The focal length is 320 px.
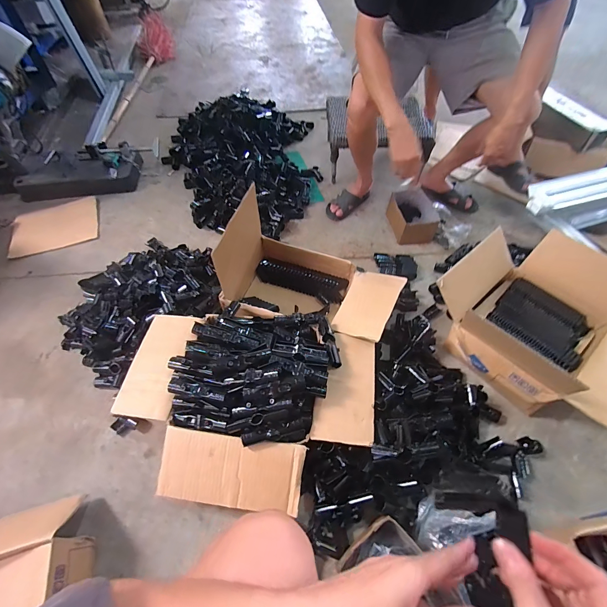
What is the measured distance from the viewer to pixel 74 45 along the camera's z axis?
1.574 meters

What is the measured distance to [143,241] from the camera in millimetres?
1138

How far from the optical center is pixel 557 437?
798 mm

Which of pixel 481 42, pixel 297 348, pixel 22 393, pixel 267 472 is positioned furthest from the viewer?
pixel 481 42

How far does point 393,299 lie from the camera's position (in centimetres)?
84.5

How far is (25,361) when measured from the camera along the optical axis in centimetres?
88.9

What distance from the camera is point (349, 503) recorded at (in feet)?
2.113

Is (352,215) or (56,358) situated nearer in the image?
(56,358)

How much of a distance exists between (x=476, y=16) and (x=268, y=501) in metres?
1.376

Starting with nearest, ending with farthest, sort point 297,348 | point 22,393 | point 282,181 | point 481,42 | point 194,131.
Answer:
1. point 297,348
2. point 22,393
3. point 481,42
4. point 282,181
5. point 194,131

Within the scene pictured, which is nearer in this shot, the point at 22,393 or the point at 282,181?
the point at 22,393

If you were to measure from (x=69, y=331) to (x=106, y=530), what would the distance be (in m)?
0.528

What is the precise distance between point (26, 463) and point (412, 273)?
3.879ft

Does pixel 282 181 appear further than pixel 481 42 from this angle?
Yes

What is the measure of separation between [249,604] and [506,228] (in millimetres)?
1370

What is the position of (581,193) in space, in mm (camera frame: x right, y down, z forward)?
(915, -364, 1042)

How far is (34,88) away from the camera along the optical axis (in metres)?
1.666

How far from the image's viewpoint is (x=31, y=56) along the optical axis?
1661 millimetres

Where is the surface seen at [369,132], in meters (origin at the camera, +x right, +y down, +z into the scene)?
(0.207, -0.541, 0.997)

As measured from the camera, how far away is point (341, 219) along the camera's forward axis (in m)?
1.258

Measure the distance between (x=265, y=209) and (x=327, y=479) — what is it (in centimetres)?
91.8

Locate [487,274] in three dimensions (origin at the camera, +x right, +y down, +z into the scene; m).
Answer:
(0.528, -0.082, 0.907)

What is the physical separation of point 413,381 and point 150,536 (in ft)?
2.208
